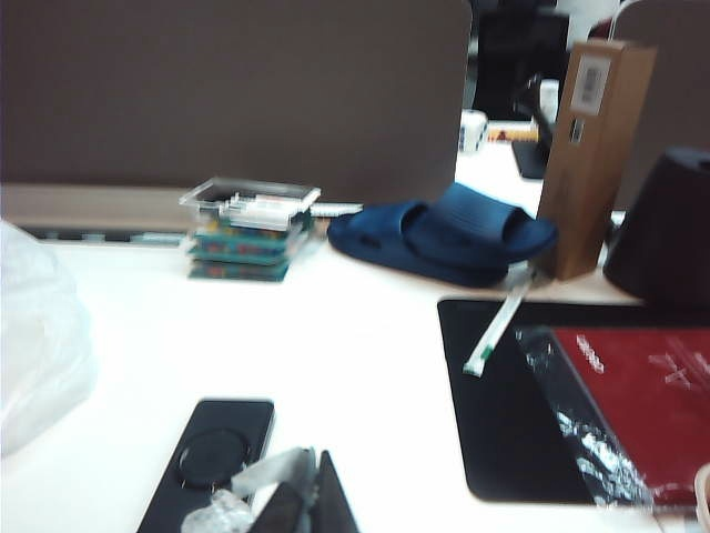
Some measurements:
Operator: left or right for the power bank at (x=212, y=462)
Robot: Left.
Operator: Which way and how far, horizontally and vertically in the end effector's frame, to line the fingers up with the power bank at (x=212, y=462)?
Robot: 10.9 centimetres to the left, then 25.0 centimetres down.
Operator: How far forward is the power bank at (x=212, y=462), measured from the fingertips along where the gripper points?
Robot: 18.7 centimetres.
